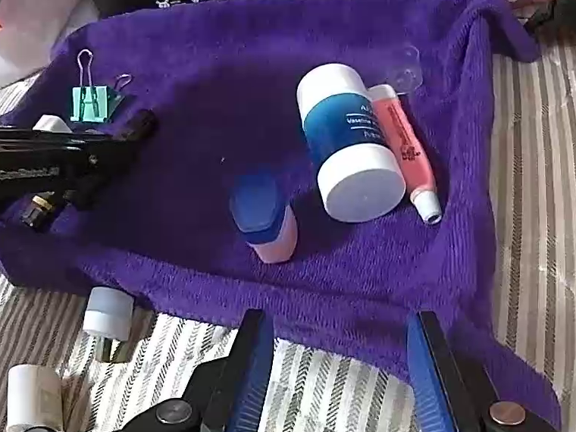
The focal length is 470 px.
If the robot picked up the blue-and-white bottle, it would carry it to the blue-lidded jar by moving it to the left in the frame.
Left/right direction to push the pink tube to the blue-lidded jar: left.
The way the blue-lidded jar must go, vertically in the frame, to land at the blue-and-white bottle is up.
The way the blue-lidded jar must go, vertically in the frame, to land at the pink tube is up.
